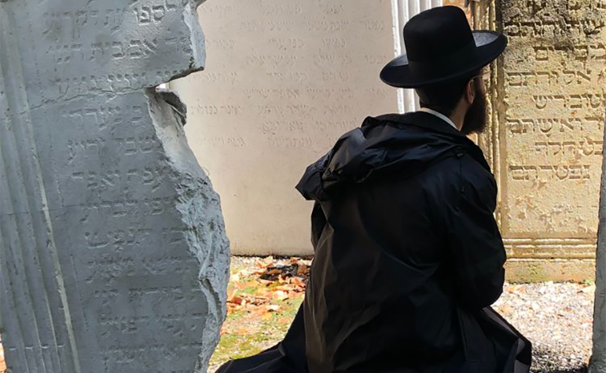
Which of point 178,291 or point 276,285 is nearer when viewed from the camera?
point 178,291

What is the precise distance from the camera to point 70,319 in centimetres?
279

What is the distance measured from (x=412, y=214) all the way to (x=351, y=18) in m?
3.42

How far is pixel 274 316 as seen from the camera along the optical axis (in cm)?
474

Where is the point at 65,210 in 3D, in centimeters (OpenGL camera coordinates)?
(-90, -9, -270)

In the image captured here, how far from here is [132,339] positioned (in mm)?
2814

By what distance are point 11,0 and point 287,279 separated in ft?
10.8

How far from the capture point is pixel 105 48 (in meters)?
2.56

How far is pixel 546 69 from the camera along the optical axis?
4.86 meters

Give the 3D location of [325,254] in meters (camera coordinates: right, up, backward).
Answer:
(0.08, -0.25, -2.64)

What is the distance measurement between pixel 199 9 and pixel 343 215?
3650 mm

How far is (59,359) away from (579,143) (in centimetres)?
372

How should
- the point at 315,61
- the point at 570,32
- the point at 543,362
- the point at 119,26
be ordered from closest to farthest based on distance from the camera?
the point at 119,26 → the point at 543,362 → the point at 570,32 → the point at 315,61

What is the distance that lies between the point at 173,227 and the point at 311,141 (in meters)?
3.19

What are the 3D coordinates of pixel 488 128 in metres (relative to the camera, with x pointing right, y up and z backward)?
(1.31, 0.41, -5.02)

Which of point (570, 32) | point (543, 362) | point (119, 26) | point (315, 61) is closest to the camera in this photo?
point (119, 26)

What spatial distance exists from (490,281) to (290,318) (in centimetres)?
243

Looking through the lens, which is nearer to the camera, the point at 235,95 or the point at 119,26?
the point at 119,26

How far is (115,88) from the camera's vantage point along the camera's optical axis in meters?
2.59

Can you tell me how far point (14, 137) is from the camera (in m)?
2.62

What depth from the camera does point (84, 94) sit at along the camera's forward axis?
260 cm

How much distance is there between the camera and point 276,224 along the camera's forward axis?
5.92 m

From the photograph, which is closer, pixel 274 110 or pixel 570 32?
pixel 570 32
